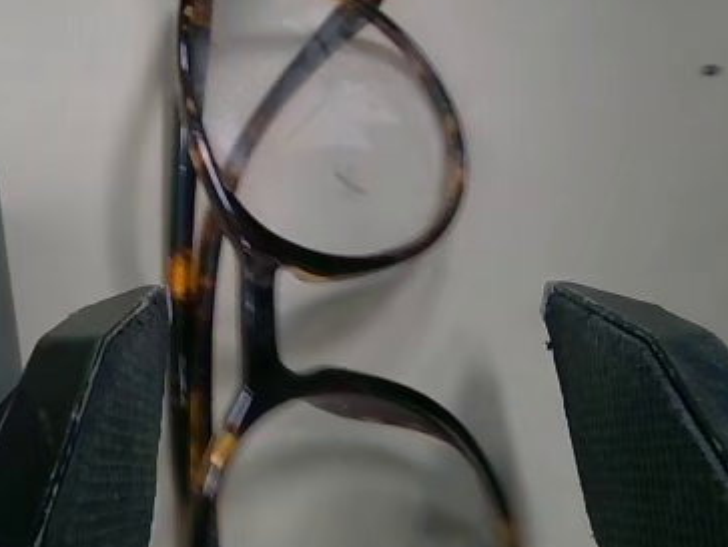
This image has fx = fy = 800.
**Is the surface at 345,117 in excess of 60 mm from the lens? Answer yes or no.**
yes

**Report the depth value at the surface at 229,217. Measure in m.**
0.123 m

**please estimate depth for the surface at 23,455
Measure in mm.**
66 mm

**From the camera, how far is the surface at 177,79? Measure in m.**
0.129 m

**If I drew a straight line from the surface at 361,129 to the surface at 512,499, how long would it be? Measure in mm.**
61 mm

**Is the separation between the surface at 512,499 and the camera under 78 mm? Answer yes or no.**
no

